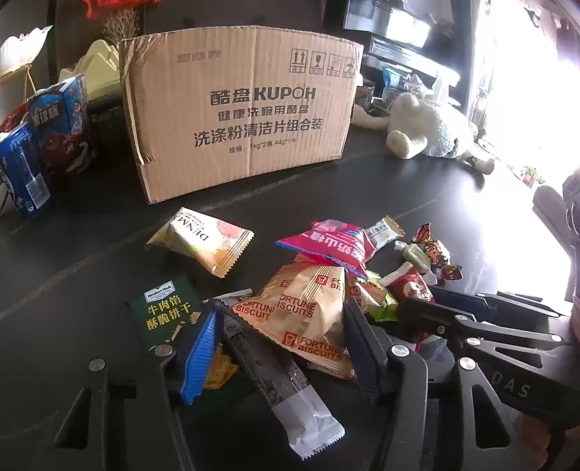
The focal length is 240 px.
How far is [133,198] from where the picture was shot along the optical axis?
20.9cm

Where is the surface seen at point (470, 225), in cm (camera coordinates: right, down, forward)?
(23.6, -1.5, 25.1)

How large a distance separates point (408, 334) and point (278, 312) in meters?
0.097

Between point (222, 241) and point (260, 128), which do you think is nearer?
point (222, 241)

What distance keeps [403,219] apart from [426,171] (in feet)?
0.549

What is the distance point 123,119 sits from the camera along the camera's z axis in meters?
0.242

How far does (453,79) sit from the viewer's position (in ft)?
4.670

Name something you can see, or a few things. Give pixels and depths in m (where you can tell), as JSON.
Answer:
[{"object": "dark green beef biscuit packet", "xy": [166, 313], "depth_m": 0.125}, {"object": "grey-and-white bar wrapper", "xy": [284, 384], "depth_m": 0.104}, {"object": "dark table", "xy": [422, 195], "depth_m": 0.277}, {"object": "cardboard box", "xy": [241, 112], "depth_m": 0.182}, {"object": "blue can", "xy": [24, 172]}]

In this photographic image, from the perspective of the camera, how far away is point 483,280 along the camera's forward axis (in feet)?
0.616

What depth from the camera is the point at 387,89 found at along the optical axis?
0.500 m

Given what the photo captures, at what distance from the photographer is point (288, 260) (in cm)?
18.1

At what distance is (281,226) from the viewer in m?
0.205

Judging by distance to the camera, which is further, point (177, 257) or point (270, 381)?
point (177, 257)

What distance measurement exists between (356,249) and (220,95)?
0.151 metres

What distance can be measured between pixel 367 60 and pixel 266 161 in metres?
1.677

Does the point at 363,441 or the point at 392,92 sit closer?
the point at 363,441

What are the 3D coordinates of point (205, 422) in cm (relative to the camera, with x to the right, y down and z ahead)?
(-4.4, 9.9, 9.4)

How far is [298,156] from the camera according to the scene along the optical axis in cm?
25.3
